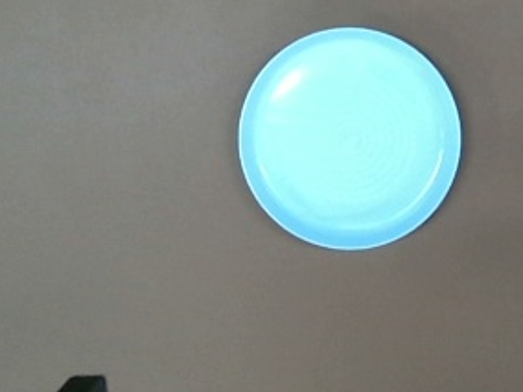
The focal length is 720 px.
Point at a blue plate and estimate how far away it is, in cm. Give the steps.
Position in the image: (350, 118)
Edge pixels: (349, 28), (349, 249)
Size in the image = 249 - 28 = 221 px
Physical size: about 18.5 cm
Depth = focal length * physical size / size in the image = 720 * 18.5 / 221 = 60.3 cm
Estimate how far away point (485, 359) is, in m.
0.625
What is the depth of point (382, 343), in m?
0.626
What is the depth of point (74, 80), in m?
0.615
